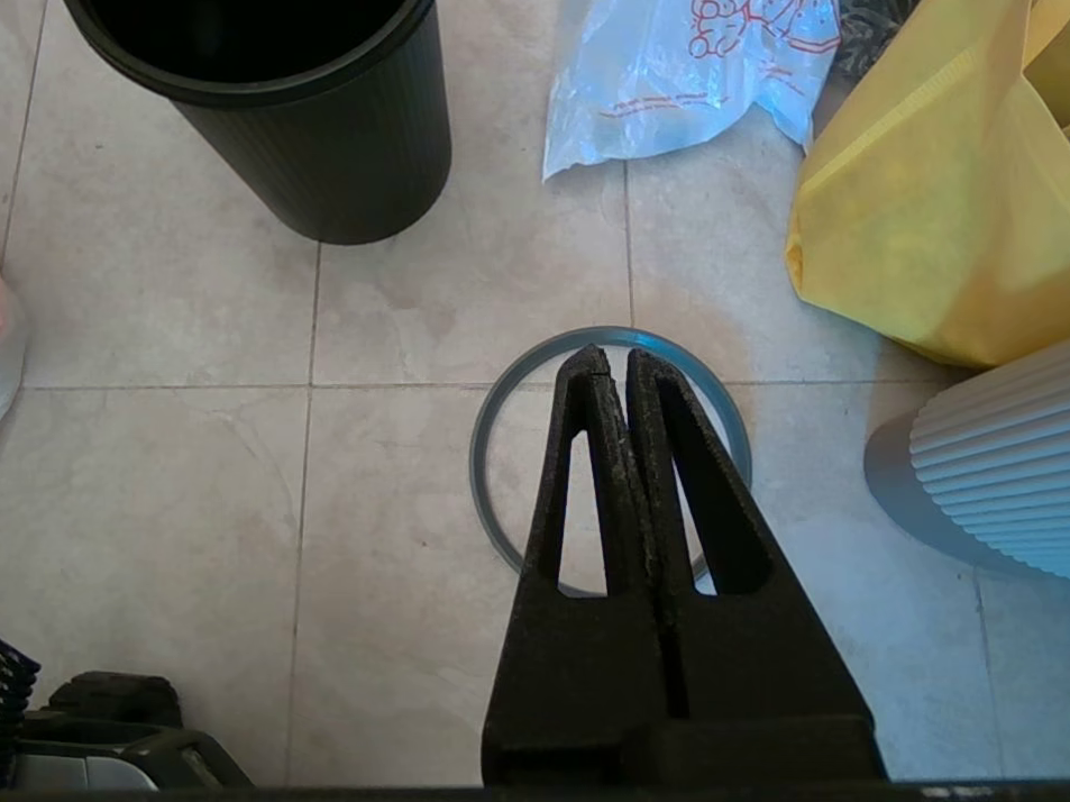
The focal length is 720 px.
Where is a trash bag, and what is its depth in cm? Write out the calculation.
Pixel: (676, 56)
Edge pixels: (554, 86), (822, 86)
Size in the image = 822 - 554 = 268 px
Physical size: about 25.5 cm
Distance from the camera = focal length * physical size / size in the image = 720 * 25.5 / 268 = 68.5 cm
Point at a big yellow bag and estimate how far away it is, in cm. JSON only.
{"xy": [965, 242], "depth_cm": 52.6}
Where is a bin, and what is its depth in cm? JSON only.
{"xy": [301, 135], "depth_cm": 49.4}
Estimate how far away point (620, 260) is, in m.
0.710
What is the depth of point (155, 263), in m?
0.697
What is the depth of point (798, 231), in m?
0.705
